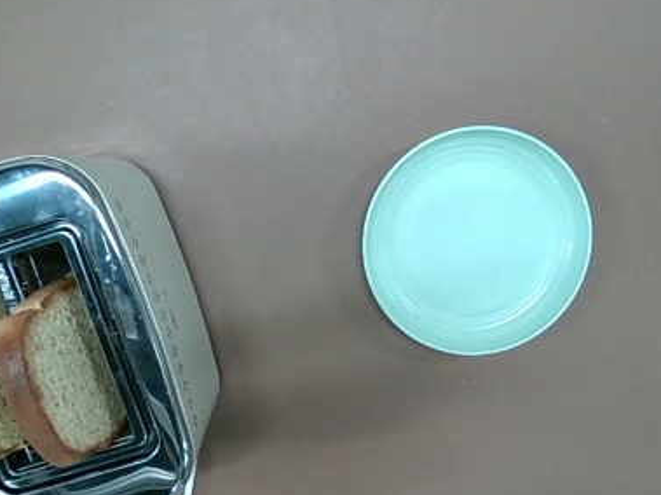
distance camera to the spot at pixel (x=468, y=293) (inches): 24
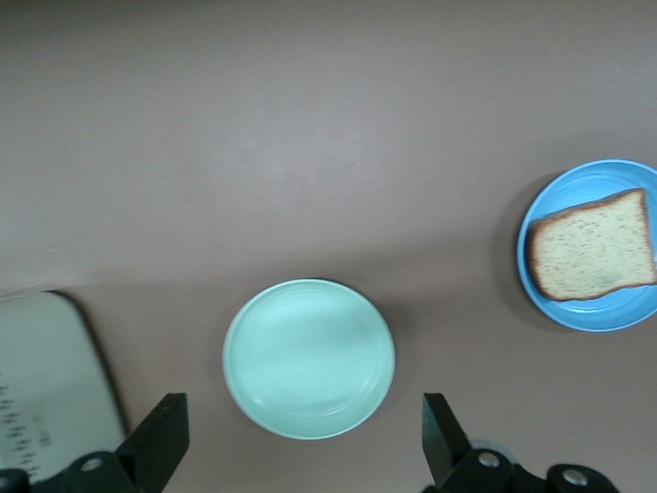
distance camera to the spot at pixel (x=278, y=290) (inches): 18
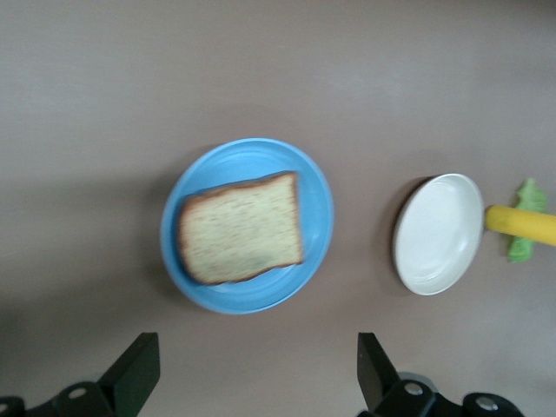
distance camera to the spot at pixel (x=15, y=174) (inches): 11
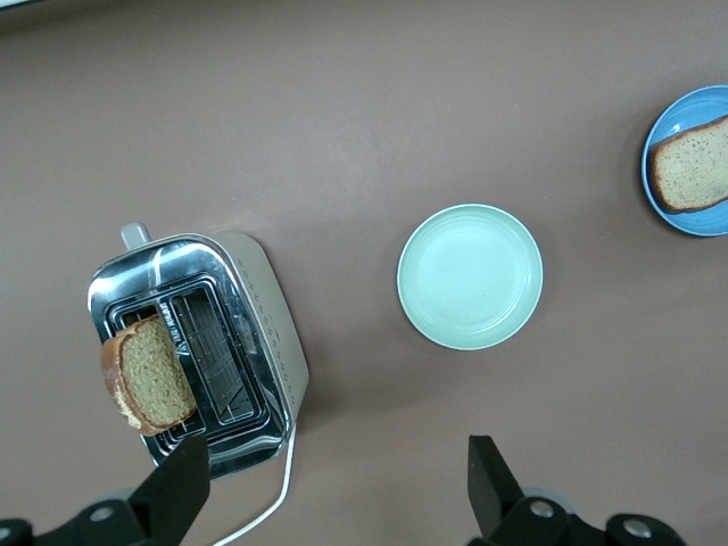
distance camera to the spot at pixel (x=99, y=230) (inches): 23
